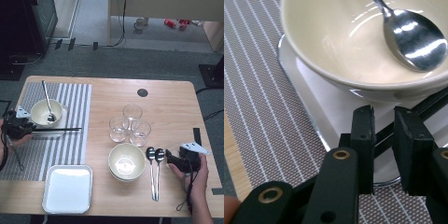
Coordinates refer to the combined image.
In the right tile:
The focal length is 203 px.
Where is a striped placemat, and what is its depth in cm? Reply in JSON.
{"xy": [251, 107], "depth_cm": 17.5}
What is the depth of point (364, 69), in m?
0.155
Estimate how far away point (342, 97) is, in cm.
16.2
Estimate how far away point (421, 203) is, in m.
0.130
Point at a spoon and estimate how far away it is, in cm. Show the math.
Pixel: (413, 37)
Edges: (390, 48), (422, 16)
Apparent size = √((422 − 390)² + (48 − 16)²) = 45 px
Actual size ≈ 3.0 cm
Depth = focal length × actual size / apparent size = 203 × 3.0 / 45 = 13.5 cm
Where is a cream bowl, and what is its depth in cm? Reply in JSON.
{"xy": [362, 70], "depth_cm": 15.5}
